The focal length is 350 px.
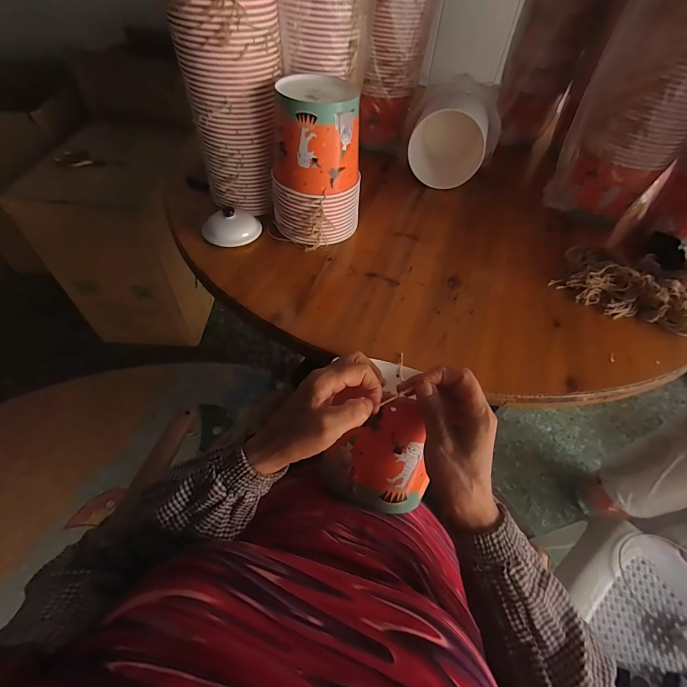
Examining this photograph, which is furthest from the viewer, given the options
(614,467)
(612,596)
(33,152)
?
(33,152)

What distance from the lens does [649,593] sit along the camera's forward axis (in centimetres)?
65.1

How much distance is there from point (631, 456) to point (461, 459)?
3.333ft

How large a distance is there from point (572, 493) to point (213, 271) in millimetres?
1317

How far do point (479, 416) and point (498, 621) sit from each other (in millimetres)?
163

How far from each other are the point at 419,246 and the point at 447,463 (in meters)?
0.51

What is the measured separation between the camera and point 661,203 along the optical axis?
2.333 ft

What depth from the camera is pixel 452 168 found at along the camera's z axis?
793mm

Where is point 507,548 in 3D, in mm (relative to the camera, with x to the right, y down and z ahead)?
(127, 159, 268)

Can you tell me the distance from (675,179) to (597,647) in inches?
32.73

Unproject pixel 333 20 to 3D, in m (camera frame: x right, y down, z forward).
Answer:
(-0.016, -0.510, 0.548)

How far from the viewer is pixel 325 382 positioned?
29.0 centimetres

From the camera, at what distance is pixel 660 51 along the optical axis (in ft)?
1.78

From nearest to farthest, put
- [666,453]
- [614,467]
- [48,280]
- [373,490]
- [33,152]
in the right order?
[373,490], [666,453], [614,467], [33,152], [48,280]

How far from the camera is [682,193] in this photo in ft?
2.22

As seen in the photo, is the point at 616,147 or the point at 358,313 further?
the point at 616,147

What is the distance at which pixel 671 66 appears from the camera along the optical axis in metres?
0.54

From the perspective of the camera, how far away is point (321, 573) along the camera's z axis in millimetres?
250

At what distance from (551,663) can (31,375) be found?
74.66 inches

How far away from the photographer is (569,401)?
0.49 m

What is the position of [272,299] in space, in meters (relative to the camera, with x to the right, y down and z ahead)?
(-0.119, -0.074, 0.579)

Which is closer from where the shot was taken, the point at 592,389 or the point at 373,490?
the point at 373,490

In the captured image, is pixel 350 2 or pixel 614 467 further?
pixel 614 467
